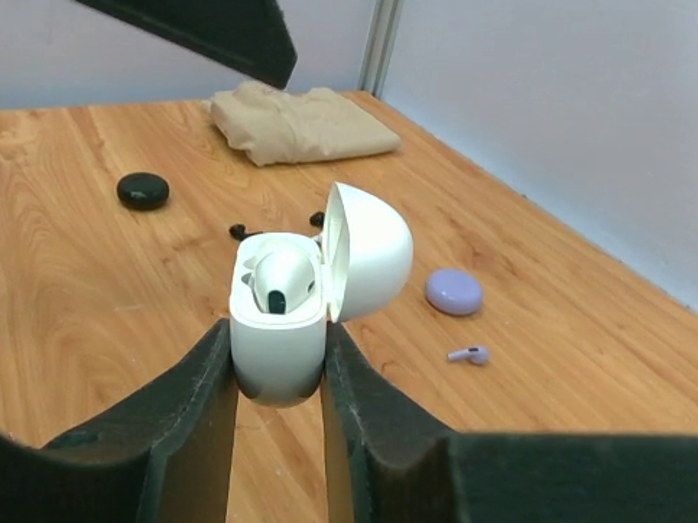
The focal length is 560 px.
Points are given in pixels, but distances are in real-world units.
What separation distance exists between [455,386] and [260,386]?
12.93 inches

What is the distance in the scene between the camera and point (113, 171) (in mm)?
569

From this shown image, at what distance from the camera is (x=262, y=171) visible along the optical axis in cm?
63.3

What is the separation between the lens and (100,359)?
370 mm

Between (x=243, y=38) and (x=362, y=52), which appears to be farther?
(x=362, y=52)

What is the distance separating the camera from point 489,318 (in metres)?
0.497

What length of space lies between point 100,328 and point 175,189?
0.687 ft

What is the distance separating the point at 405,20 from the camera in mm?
866

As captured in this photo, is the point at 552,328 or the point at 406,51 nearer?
the point at 552,328

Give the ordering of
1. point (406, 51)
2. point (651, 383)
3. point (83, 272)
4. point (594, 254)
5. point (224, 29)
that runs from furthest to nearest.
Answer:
point (406, 51) > point (594, 254) > point (651, 383) > point (83, 272) > point (224, 29)

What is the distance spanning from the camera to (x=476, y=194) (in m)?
0.693

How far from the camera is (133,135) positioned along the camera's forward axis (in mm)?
641

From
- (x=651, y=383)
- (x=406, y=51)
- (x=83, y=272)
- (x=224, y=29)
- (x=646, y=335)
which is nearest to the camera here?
(x=224, y=29)

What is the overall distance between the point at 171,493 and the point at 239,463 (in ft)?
0.927

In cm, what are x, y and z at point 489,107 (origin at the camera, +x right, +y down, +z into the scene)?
(18.7, -20.7, 76.9)

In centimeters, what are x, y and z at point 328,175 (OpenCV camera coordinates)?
(-2.4, -10.0, 65.6)

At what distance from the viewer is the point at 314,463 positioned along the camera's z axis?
342 mm

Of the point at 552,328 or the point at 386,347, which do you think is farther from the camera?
the point at 552,328

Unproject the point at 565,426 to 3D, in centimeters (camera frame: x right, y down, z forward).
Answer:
(15.5, 11.9, 41.5)

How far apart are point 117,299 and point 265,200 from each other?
0.208 meters

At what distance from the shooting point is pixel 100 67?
0.693 meters

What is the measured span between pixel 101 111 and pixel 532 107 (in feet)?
1.757

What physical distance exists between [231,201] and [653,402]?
1.349ft
